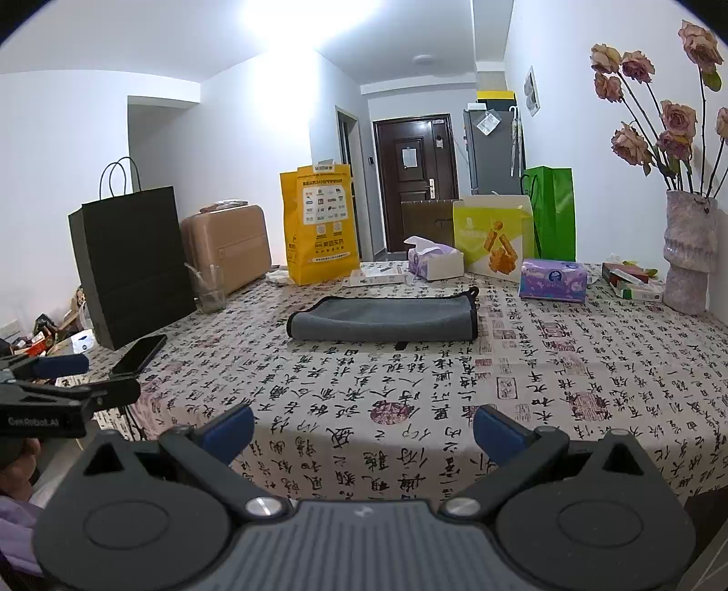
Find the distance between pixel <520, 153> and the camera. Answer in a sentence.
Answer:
Pixel <520, 153> is at a depth of 275 cm.
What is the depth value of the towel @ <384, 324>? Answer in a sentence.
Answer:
From the viewpoint of this photo, the towel @ <384, 324> is 50 cm away.
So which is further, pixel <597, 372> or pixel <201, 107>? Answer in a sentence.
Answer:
Of pixel <597, 372> and pixel <201, 107>, the more remote from the camera is pixel <201, 107>.
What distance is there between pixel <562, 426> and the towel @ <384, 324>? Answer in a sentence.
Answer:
The distance separating pixel <562, 426> and the towel @ <384, 324> is roughly 29 cm.
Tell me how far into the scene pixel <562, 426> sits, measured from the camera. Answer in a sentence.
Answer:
Pixel <562, 426> appears at a camera distance of 27 cm.
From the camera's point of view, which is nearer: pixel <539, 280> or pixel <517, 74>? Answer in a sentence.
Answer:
From the camera's viewpoint, the closer of pixel <539, 280> and pixel <517, 74> is pixel <539, 280>.
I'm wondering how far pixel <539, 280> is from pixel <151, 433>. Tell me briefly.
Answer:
Straight-line distance, pixel <151, 433> to pixel <539, 280>: 72 cm.
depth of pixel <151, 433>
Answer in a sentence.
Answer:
The estimated depth of pixel <151, 433> from the camera is 42 cm.
